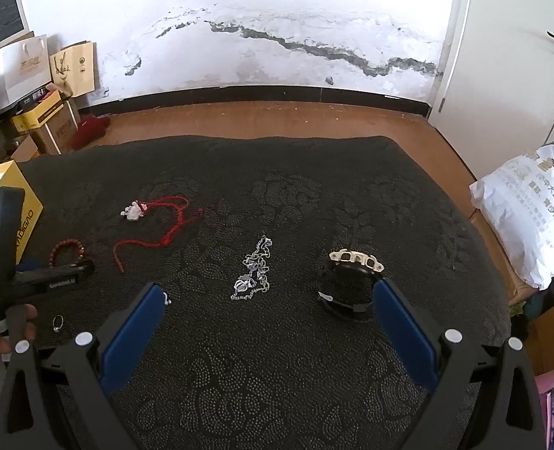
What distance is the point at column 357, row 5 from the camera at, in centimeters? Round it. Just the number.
97
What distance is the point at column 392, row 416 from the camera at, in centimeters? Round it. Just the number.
17
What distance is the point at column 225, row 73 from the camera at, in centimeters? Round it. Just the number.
129
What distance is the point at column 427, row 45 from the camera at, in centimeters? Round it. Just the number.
111
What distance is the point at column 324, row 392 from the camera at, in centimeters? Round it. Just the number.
19
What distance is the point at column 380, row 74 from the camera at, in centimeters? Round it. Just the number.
131
